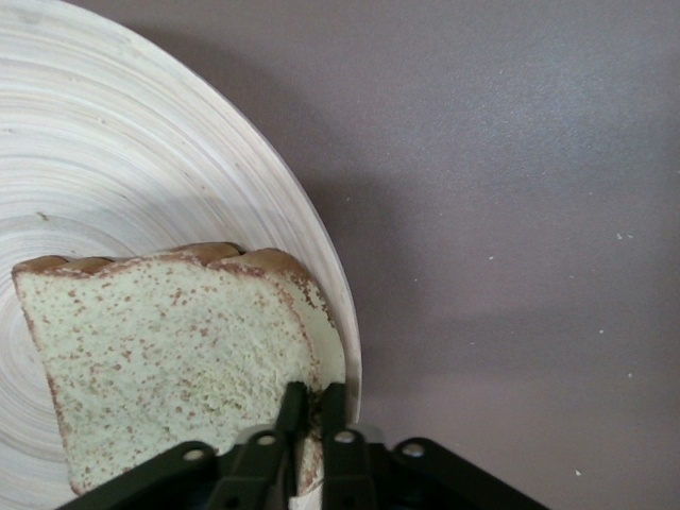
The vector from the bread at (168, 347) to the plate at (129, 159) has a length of 81 mm.
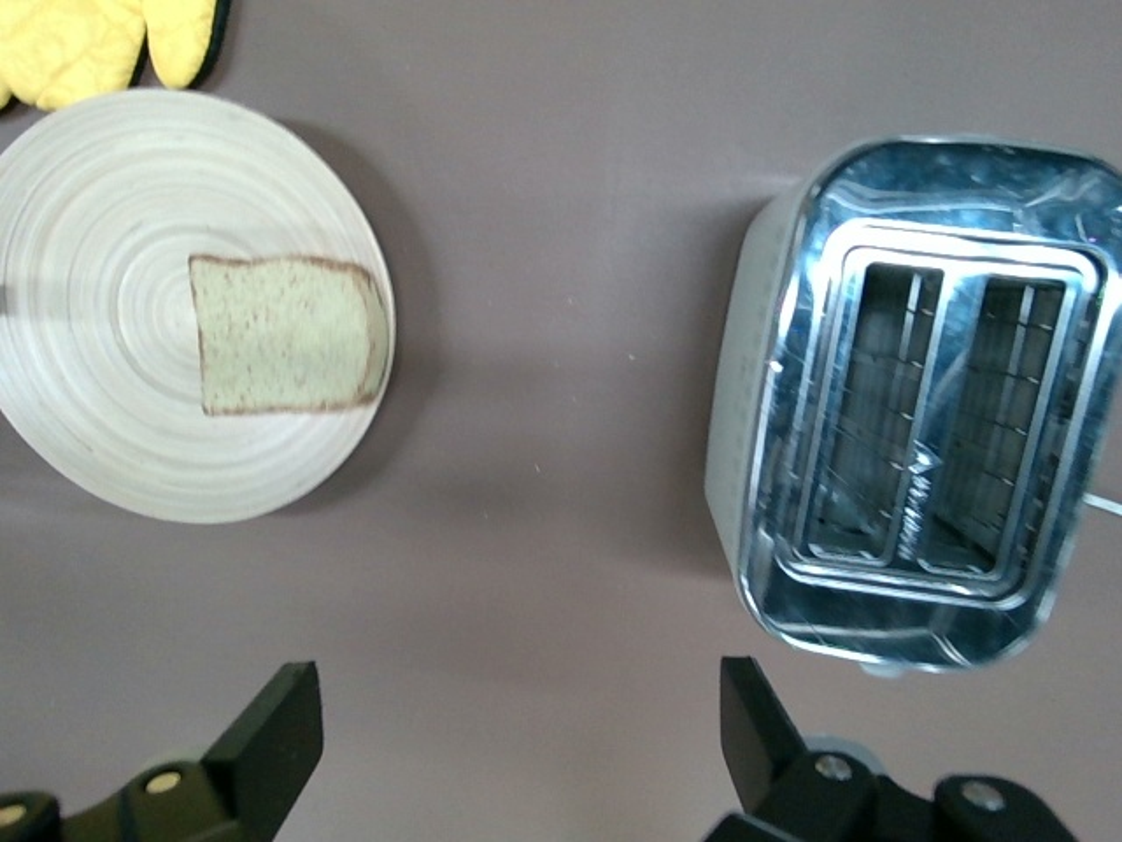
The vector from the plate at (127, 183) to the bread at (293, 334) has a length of 171 mm.
